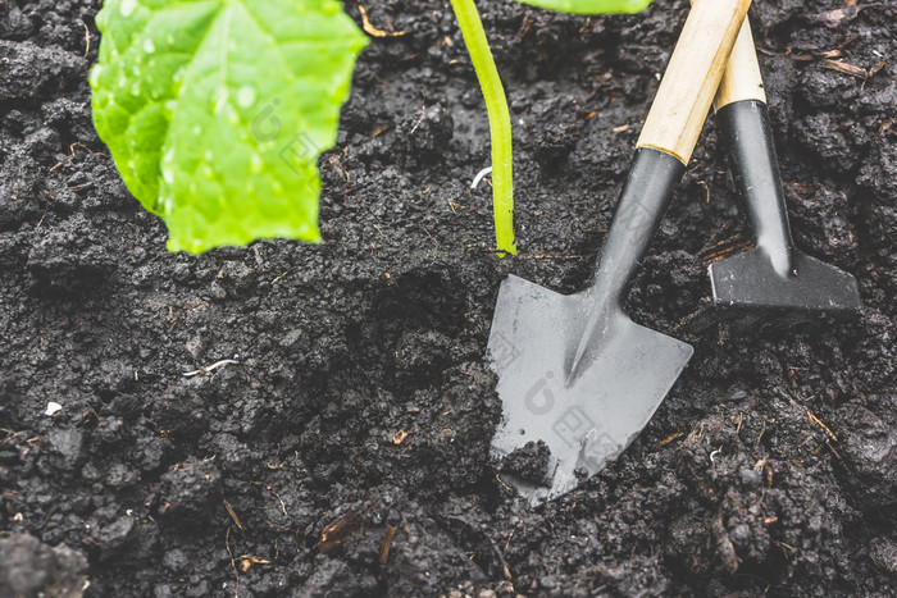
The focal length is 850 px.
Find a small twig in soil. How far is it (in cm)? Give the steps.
Pixel: (210, 368)
Endpoints: (183, 375), (238, 361)
Apparent size = sqrt((238 - 183)^2 + (375 - 361)^2) = 57 px
Real size: about 1.3 cm
Depth = focal length * real size / apparent size = 850 * 1.3 / 57 = 19.4 cm
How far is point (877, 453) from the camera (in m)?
0.195
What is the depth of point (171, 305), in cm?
20.2
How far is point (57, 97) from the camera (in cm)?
21.7
